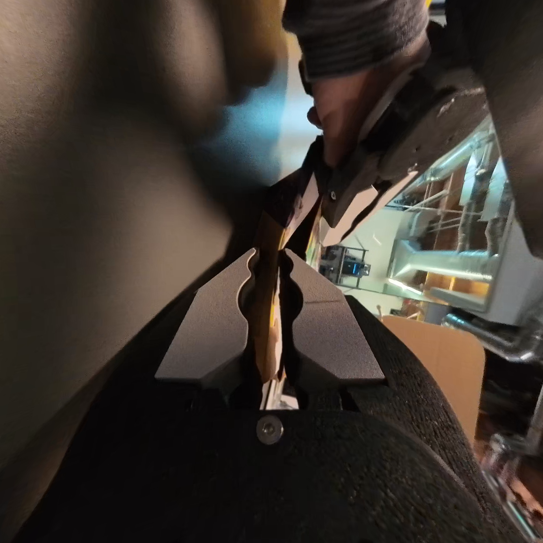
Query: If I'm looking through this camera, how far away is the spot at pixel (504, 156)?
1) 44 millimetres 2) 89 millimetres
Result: 2)
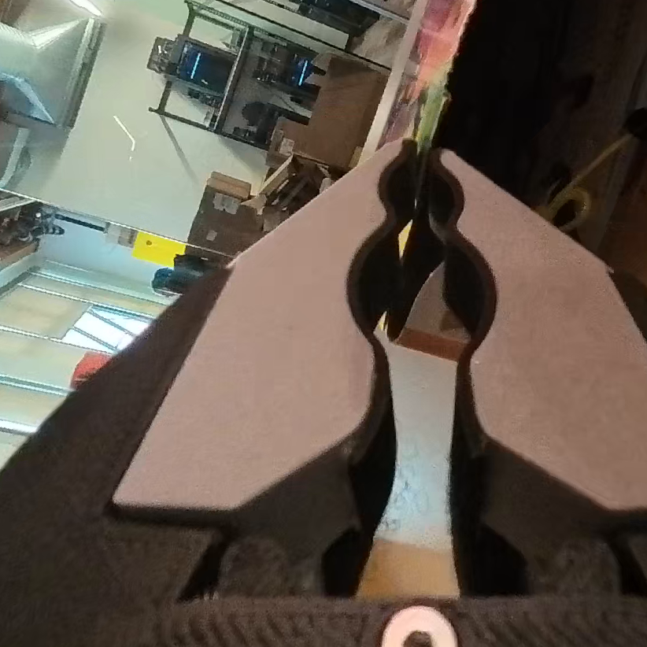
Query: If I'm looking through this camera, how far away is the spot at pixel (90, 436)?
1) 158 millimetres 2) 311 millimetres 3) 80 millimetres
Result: 3)
